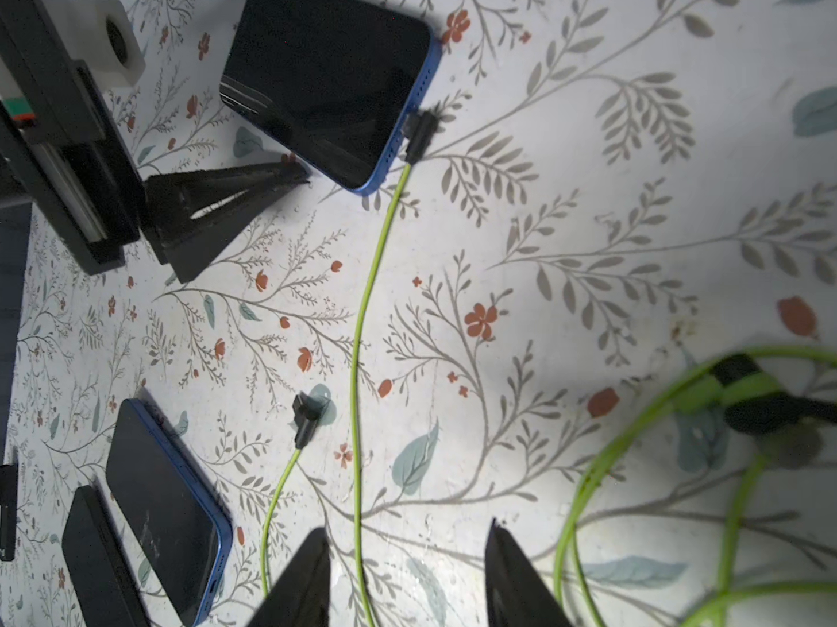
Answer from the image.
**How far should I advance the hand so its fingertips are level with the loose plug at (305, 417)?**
Approx. 84 millimetres

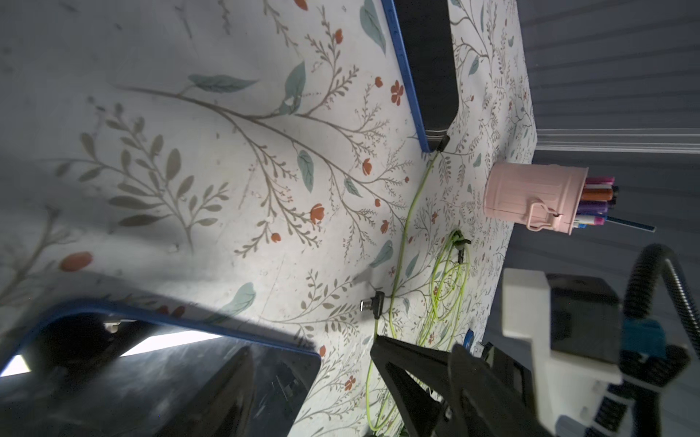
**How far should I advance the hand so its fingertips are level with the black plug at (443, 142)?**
Approx. 192 millimetres

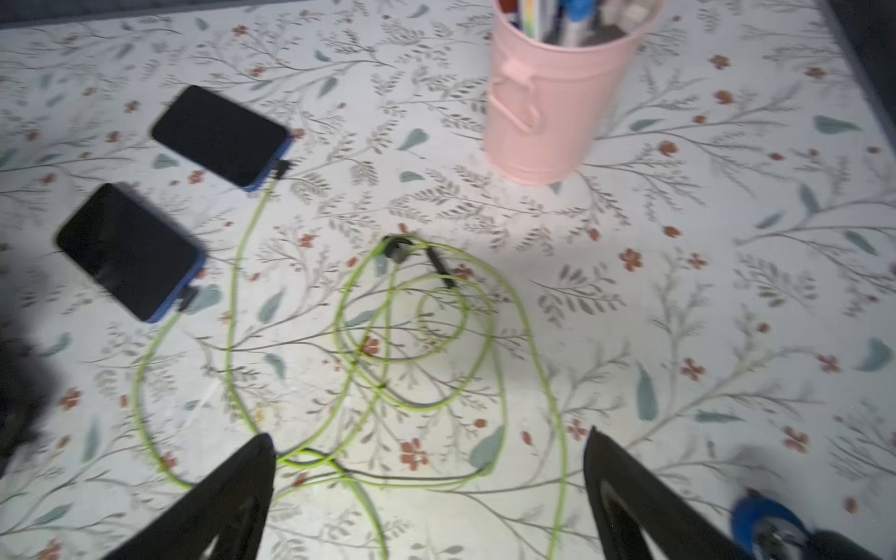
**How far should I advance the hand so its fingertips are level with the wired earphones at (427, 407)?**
Approx. 94 millimetres

